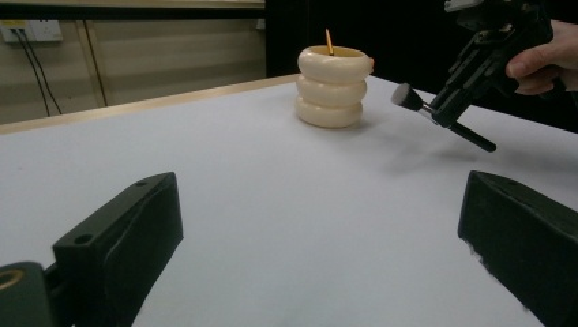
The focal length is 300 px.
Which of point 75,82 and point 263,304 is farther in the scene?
point 75,82

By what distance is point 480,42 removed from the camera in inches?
12.85

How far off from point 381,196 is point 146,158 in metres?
0.253

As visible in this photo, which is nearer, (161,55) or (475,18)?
(475,18)

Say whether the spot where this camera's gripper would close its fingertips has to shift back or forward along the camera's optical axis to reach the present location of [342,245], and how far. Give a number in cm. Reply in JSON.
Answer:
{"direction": "forward", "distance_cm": 12.0}

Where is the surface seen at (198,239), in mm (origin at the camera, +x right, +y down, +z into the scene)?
(-71, 58, 229)

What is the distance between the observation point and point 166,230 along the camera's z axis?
8.1cm

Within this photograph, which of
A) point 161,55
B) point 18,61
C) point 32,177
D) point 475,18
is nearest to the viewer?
point 32,177

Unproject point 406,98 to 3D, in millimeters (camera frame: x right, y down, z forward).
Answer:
(128, -71, 322)

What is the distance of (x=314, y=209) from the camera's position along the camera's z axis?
27.0 cm

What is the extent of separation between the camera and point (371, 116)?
0.482 metres

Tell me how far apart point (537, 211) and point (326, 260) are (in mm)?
166

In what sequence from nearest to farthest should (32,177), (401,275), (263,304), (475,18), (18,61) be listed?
(263,304), (401,275), (32,177), (475,18), (18,61)

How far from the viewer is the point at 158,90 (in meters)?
1.561

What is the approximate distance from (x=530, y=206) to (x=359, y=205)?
212 mm

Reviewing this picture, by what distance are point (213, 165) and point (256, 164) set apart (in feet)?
0.155

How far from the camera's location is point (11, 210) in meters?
0.240

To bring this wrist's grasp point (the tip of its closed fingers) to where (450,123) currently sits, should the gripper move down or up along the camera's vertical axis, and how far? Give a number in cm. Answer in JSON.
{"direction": "up", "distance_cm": 5.3}

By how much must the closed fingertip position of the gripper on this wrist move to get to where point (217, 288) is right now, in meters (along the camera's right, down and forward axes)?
(-0.057, 0.074, 0.080)

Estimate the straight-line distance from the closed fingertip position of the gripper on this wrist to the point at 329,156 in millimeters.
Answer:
248

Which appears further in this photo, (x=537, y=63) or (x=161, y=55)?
(x=161, y=55)

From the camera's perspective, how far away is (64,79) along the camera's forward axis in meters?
1.257

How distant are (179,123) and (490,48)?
1.266 ft

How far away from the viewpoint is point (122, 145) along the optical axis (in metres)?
0.344

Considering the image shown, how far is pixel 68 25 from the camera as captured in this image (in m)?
1.197

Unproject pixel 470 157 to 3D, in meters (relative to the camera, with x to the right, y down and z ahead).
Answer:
(0.236, -0.009, 0.383)

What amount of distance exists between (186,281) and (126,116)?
307 millimetres
